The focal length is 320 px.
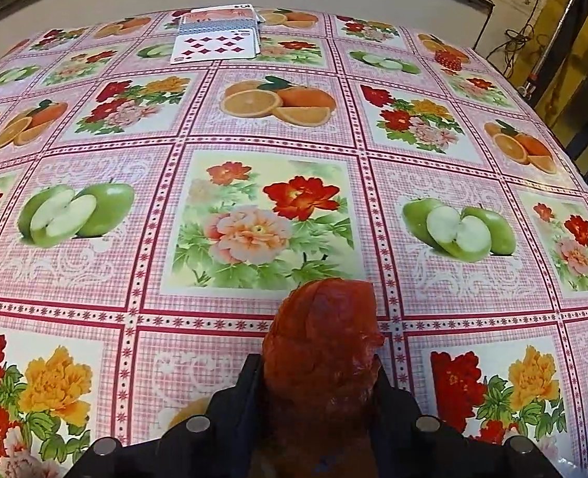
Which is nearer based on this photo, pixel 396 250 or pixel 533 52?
pixel 396 250

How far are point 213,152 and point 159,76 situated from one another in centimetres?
15.0

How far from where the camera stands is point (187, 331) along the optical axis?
0.138 meters

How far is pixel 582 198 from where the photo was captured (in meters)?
0.245

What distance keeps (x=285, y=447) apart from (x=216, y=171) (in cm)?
16.2

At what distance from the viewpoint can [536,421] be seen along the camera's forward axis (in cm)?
12.0

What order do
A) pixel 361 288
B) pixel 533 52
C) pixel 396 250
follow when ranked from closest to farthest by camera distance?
1. pixel 361 288
2. pixel 396 250
3. pixel 533 52

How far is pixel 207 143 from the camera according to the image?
0.214 metres

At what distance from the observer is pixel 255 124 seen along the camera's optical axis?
0.760 feet

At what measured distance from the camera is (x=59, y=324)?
129 millimetres

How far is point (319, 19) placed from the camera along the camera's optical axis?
0.421 metres

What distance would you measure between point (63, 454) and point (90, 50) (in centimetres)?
47.5

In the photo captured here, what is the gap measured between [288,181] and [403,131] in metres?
0.123

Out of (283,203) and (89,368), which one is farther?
(283,203)

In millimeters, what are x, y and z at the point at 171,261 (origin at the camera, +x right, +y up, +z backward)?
(-63, -10, -158)

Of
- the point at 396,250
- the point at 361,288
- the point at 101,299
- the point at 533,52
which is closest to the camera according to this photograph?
the point at 361,288

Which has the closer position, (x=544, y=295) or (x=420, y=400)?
(x=420, y=400)

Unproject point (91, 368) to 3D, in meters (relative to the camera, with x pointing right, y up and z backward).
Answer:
(-0.097, -0.057, -0.120)

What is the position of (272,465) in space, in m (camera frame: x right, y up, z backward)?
(-0.009, -0.080, -0.095)

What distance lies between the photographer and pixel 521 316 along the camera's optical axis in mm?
160

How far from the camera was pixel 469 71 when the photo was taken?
1.297 ft

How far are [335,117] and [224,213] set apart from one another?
131mm

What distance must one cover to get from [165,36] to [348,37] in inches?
9.79
